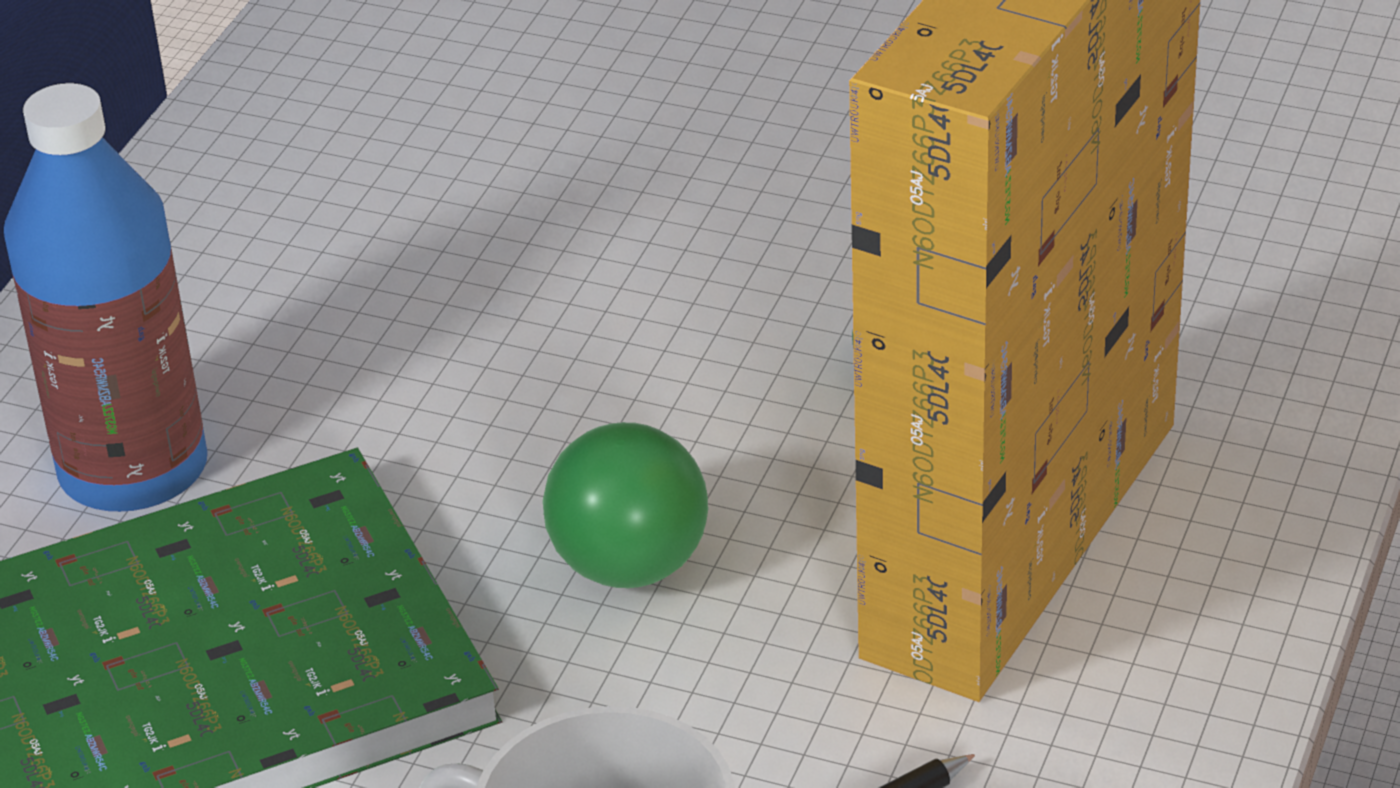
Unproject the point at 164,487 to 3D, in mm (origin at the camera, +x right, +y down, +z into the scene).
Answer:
(-225, 39, 1429)

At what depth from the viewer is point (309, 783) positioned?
1.302m

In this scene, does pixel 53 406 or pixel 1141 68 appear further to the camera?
pixel 53 406

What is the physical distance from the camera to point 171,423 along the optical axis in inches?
55.65

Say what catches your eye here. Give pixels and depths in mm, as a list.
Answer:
- bottle (102,313): 1362 mm
- ball (625,505): 1336 mm

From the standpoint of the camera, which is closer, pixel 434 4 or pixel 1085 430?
pixel 1085 430

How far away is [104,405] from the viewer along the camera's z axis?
54.81 inches

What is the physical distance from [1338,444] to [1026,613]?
17.9 centimetres

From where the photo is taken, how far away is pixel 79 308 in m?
1.359

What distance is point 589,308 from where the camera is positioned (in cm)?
152.2

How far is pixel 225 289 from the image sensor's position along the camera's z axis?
5.064 ft

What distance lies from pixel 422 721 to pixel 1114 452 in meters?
0.302

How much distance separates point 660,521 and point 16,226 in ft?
0.928

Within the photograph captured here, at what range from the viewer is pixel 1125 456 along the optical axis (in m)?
1.395

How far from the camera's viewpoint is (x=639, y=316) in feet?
4.974

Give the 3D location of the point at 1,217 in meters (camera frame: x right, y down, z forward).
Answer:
(-0.394, -0.100, 1.918)

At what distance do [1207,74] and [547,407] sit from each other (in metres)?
0.389

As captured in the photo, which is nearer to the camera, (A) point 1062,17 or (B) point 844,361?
(A) point 1062,17
